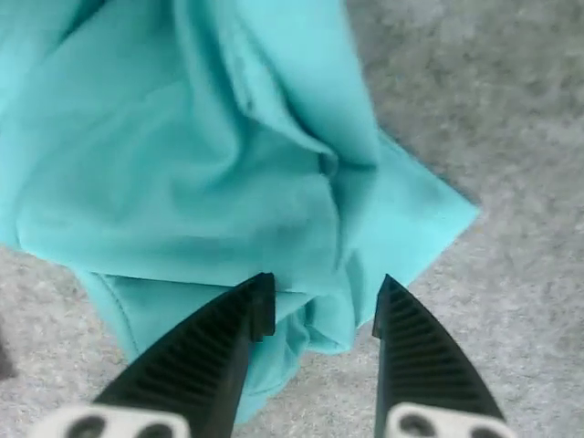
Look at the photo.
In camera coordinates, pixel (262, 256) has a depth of 0.136 m.
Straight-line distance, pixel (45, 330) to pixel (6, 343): 0.021 m.
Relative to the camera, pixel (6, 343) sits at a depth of 0.189 m.
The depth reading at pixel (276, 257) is 0.136 m.
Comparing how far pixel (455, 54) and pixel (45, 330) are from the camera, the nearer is pixel (455, 54).
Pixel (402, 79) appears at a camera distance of 0.139 m.
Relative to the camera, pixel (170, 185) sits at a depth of 0.126 m.
